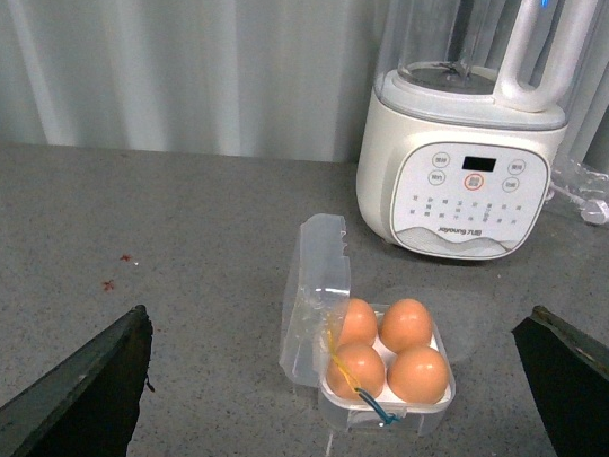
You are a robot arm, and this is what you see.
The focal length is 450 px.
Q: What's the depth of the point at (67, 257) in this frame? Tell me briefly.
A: 18.8 inches or so.
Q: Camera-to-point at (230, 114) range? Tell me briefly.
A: I'd estimate 27.3 inches.
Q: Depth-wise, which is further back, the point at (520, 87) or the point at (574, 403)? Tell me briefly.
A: It's the point at (520, 87).
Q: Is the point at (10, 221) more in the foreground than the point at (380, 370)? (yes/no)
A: No.
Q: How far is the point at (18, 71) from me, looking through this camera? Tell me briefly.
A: About 26.5 inches from the camera.
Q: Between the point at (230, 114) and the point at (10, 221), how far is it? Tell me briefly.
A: Roughly 13.2 inches in a straight line.
